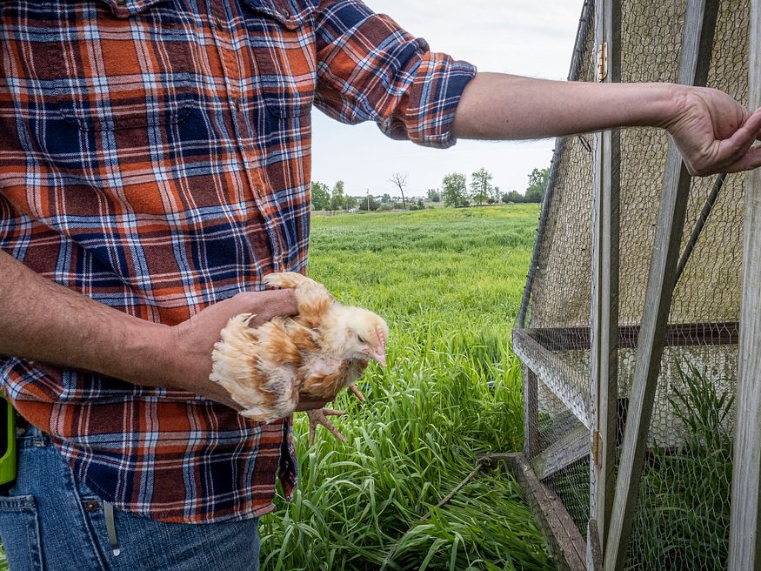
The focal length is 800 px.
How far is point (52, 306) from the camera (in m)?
0.789
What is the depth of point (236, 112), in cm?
92.4
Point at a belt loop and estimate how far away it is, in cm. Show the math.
Pixel: (111, 528)
Endpoints: (107, 502), (116, 556)
Span in the image = sqrt((116 - 107)^2 + (556 - 502)^2) = 55 px
True span ≈ 5.9 cm
Distance from the camera = focal length * true span / span in the image = 800 * 5.9 / 55 = 85.8 cm
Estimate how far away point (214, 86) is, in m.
0.906
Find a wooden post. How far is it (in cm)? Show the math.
Pixel: (530, 413)
Endpoints: (524, 364), (531, 458)
Span in the image = sqrt((531 - 524)^2 + (458 - 364)^2) = 94 px
True span ≈ 25.1 cm
Distance from the camera = focal length * true span / span in the image = 800 * 25.1 / 94 = 213.6 cm
